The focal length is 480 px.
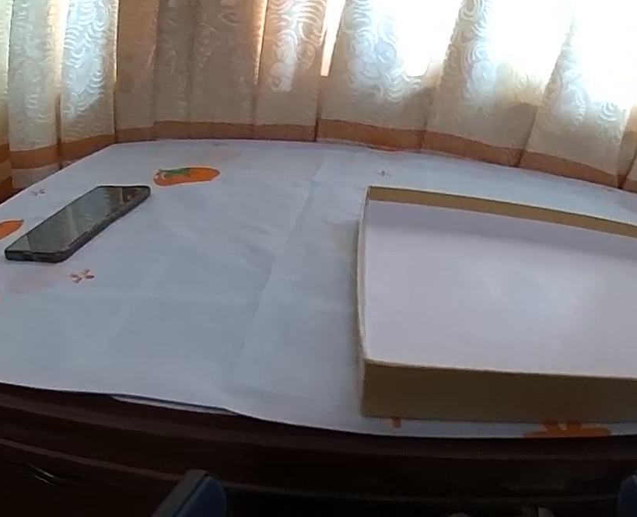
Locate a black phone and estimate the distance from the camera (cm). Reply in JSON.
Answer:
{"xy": [78, 223], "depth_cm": 36.6}

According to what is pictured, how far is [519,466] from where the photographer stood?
160 mm

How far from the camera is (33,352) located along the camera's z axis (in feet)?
0.686

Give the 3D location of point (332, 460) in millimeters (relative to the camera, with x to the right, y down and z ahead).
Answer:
(3, 75, 167)

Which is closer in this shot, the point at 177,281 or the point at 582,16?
the point at 177,281

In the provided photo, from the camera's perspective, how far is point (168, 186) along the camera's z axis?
1.504 ft

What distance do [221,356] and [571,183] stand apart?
0.593m

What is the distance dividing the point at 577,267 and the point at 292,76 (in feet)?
1.513

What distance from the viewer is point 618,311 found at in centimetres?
27.7

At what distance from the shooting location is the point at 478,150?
0.652m

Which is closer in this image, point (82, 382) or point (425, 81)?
point (82, 382)

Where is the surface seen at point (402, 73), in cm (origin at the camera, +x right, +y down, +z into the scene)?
(10.3, -25.8, 61.9)

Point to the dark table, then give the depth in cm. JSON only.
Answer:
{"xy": [278, 438], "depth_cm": 16.8}

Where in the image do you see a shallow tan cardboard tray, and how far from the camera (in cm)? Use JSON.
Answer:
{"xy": [582, 396], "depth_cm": 16.0}

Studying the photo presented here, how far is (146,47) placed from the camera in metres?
0.628

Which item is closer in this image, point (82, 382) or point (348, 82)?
point (82, 382)

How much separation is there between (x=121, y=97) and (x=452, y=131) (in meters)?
0.497

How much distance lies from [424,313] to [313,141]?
0.468 metres

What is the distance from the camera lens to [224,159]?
57.1 centimetres

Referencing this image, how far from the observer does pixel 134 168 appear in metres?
0.540
